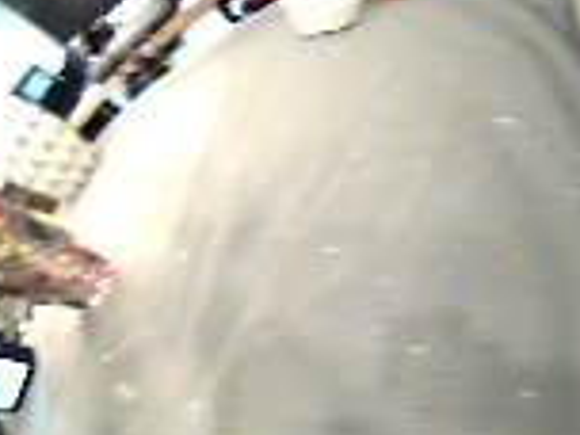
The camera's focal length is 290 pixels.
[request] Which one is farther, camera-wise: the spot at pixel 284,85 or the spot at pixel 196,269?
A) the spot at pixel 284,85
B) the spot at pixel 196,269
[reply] A) the spot at pixel 284,85
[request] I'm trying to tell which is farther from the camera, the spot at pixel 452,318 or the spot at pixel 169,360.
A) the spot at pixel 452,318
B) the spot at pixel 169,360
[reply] B) the spot at pixel 169,360
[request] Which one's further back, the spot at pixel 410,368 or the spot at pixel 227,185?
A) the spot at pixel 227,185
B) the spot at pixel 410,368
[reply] A) the spot at pixel 227,185
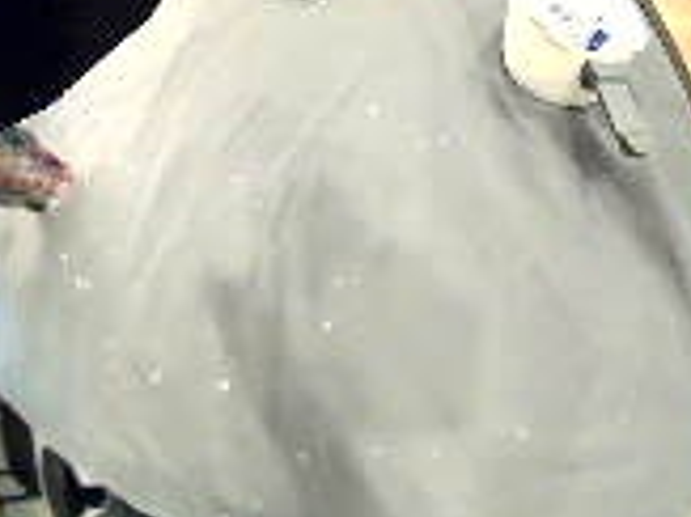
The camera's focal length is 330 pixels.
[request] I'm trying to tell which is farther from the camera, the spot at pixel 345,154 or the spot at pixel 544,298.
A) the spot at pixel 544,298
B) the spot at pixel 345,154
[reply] B) the spot at pixel 345,154
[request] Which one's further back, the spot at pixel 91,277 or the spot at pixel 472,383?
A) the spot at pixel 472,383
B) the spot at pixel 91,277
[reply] B) the spot at pixel 91,277
